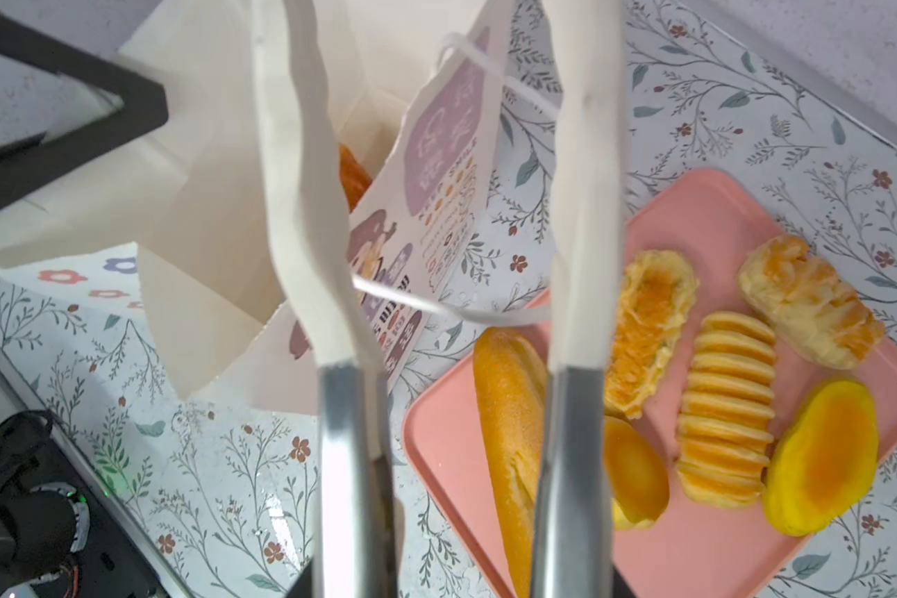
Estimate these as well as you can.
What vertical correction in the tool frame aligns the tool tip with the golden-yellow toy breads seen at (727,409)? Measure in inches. 6.2 inches down
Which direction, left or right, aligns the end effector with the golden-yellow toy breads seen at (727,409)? right
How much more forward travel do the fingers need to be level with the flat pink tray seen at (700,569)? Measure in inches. 6.7 inches
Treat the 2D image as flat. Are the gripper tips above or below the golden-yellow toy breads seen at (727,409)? below
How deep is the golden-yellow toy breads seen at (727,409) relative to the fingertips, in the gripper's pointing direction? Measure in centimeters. 21.6 centimeters
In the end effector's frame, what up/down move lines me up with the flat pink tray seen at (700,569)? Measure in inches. 10.6 inches down
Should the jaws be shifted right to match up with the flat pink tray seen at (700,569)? yes
